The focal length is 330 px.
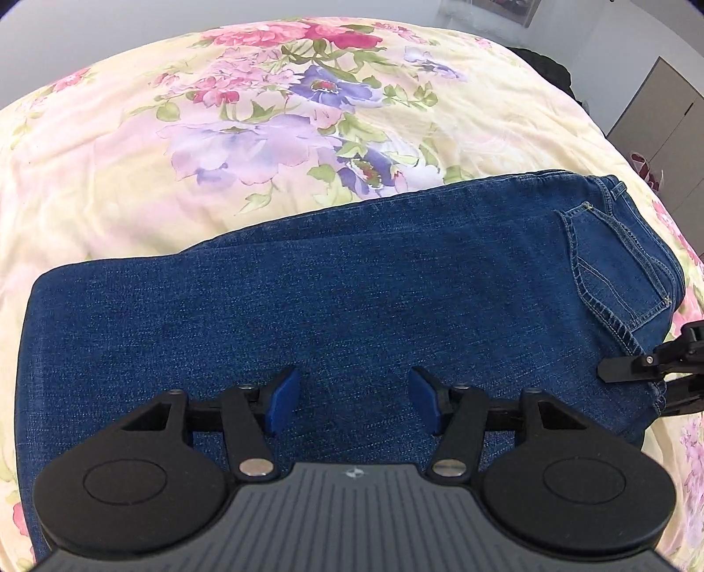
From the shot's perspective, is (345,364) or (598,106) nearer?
(345,364)

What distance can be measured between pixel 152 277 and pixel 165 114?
189 mm

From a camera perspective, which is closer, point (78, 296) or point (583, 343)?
point (78, 296)

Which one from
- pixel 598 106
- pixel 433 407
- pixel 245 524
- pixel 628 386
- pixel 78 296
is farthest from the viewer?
pixel 598 106

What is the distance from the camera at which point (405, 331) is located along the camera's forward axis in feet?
0.604

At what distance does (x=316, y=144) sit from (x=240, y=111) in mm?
86

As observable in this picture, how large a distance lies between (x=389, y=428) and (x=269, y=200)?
168 mm

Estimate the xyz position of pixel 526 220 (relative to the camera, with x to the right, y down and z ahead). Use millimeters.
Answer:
(149, -64, 252)

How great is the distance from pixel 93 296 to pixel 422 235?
0.224 m

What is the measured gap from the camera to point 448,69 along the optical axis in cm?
38.3

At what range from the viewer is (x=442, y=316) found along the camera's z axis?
0.193 meters

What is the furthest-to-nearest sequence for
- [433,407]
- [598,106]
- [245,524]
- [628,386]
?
[598,106] → [628,386] → [433,407] → [245,524]

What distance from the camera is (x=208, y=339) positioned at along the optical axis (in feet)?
0.533

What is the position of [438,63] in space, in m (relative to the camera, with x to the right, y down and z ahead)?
(0.125, -0.341, 0.386)

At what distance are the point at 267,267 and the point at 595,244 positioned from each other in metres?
0.299

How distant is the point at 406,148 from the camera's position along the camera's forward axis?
280mm

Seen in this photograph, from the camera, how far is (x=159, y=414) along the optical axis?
3.16 inches

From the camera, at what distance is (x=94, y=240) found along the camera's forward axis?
0.592 feet

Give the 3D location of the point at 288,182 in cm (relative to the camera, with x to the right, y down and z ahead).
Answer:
(-4.9, -8.3, 23.2)

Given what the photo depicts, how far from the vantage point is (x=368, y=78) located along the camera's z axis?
332 mm

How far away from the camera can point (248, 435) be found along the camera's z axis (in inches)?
2.87

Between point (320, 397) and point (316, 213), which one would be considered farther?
point (316, 213)

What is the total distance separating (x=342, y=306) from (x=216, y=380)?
0.080 meters
